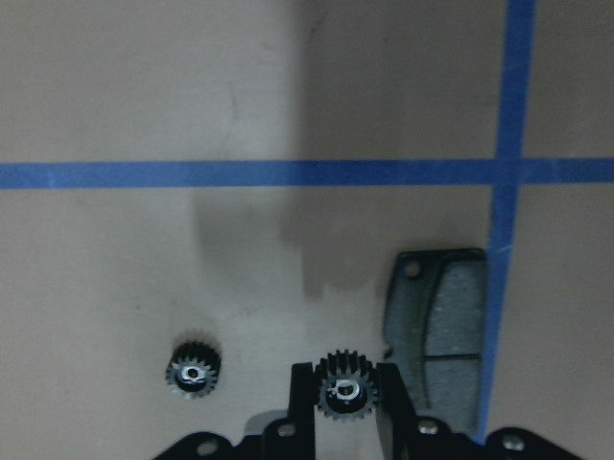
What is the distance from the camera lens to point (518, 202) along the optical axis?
177 millimetres

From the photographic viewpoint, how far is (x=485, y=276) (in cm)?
17.5

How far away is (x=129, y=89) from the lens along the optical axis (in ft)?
0.520

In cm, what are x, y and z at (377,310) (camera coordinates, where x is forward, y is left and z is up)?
(19.2, -2.9, -3.4)

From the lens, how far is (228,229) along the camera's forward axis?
178 mm

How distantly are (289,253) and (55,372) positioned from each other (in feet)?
0.395

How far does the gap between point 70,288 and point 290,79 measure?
0.408 feet

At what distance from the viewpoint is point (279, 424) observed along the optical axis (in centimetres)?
11.5

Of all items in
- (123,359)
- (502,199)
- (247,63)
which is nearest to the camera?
(247,63)

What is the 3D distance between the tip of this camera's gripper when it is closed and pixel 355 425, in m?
0.029

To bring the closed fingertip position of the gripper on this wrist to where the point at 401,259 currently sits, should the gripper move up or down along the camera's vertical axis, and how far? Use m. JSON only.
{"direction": "up", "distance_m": 0.046}

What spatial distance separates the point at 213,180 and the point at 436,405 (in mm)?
137

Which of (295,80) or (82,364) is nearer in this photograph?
(295,80)

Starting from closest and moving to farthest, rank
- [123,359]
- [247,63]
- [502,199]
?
[247,63] → [502,199] → [123,359]

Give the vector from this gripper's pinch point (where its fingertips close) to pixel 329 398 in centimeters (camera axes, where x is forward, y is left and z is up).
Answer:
(-2.4, 0.6, 0.7)

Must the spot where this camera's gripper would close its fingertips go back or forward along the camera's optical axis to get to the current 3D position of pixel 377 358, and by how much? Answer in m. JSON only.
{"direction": "forward", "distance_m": 0.039}

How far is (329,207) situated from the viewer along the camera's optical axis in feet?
0.577

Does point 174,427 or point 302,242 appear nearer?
point 302,242

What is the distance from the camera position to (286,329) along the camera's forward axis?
0.194 m

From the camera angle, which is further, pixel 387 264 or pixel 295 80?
pixel 387 264

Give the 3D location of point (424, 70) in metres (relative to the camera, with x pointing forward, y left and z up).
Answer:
(0.159, -0.041, 0.058)

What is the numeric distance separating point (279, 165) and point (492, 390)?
14.5 centimetres

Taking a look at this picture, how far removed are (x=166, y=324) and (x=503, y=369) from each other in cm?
15.3

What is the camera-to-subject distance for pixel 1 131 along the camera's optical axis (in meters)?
0.162

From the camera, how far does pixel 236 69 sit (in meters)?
0.157

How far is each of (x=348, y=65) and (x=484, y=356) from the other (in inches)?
5.52

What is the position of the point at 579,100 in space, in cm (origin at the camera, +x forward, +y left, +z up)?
(16.4, -10.0, 4.9)
